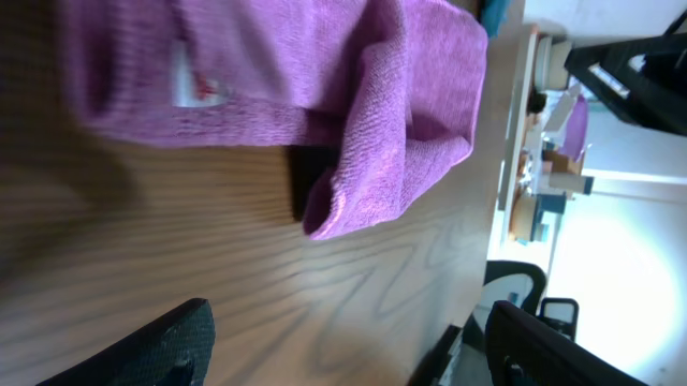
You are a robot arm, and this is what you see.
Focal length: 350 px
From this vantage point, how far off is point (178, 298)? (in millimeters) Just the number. 137
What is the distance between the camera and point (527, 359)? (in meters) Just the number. 0.073
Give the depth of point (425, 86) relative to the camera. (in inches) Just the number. 11.6
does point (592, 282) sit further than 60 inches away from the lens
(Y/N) Y
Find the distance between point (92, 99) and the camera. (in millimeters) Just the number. 95
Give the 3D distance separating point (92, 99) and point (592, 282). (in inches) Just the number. 140.4
